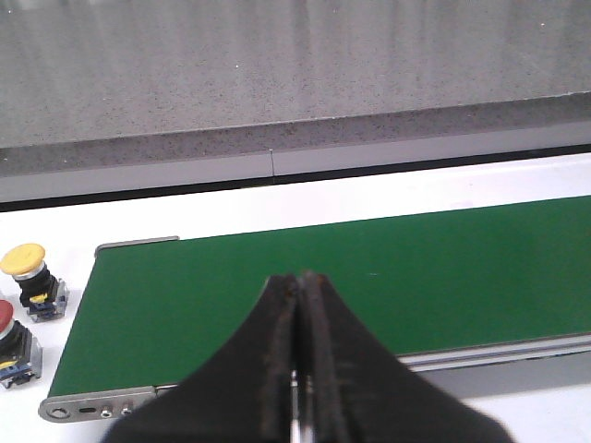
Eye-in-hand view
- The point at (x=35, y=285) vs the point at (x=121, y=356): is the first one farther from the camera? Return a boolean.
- True
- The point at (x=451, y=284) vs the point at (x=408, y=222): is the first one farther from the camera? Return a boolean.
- False
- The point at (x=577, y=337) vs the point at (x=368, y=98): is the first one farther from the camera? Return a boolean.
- False
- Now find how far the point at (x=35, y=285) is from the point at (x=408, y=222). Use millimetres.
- 356 millimetres.
